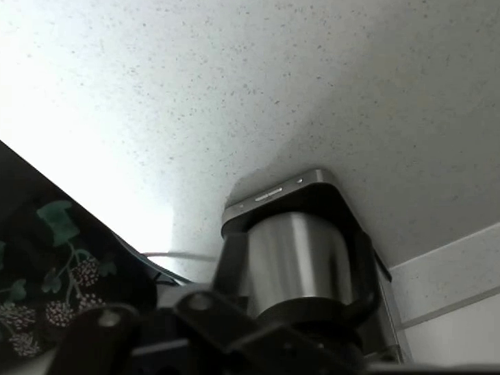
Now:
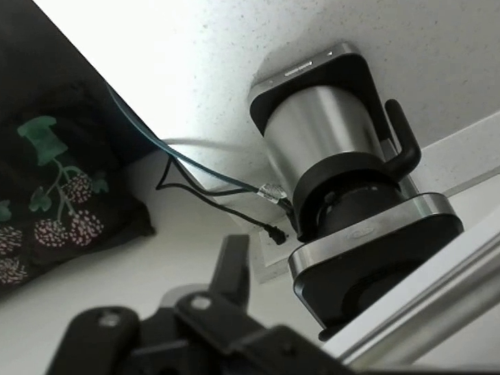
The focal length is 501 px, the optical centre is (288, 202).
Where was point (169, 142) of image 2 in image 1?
[149, 255]
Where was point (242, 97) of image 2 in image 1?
[218, 216]
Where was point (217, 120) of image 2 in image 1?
[195, 235]
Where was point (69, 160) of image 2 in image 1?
[80, 243]
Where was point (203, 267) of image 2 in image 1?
hidden
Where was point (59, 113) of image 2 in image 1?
hidden
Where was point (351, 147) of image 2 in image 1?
[310, 287]
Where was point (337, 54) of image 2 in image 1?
[307, 182]
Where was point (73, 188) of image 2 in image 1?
[82, 271]
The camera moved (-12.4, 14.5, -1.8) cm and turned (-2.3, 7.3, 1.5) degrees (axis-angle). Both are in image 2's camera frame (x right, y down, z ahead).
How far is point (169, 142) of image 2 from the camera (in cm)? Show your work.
Match in image 1: (149, 255)
Lens distortion: small
With the camera's turn undone = (149, 255) rotated by (2.3, -7.3, -1.5) degrees = (79, 241)
Parallax in y = 241 − 142 = 99 px
Pixels from centre = 241 − 202 = 39 px
Depth = (focal length × move down − pixels from centre × move ahead) / parallax = (501 × 14.5 − 39 × (-1.8)) / 99 = (7264.5 − (-70.2)) / 99 = 7334.7 / 99 = 74.1 cm
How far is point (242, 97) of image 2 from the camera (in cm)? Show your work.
Match in image 1: (218, 216)
Lens distortion: small
With the camera's turn undone = (218, 216) rotated by (2.3, -7.3, -1.5) degrees = (152, 199)
Parallax in y = 199 − 97 = 102 px
Pixels from centre = 199 − 202 = -3 px
Depth = (focal length × move down − pixels from centre × move ahead) / parallax = (501 × 14.5 − (-3) × (-1.8)) / 102 = (7264.5 − 5.4) / 102 = 7259.1 / 102 = 71.2 cm
